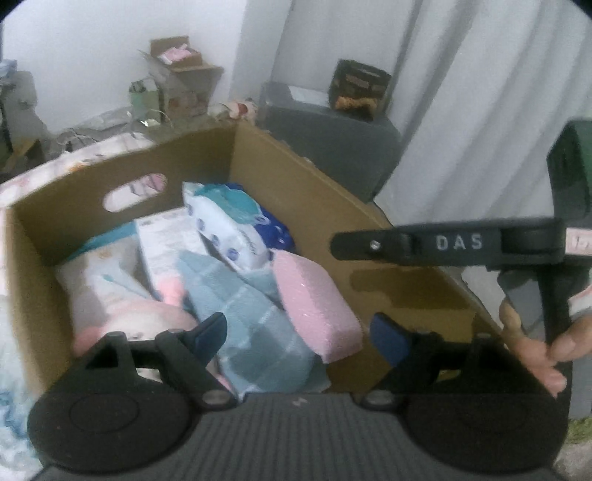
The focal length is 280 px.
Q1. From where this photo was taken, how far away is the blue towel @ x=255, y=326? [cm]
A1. About 19.6 cm from the camera.

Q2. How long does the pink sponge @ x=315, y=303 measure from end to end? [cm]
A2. Around 10.5 cm long.

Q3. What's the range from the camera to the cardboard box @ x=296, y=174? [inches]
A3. It's 10.2 in away.

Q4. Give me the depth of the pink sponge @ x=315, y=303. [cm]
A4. Somewhere near 20.7 cm.

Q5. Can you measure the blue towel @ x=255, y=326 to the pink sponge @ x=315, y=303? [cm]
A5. Looks like 4.7 cm.

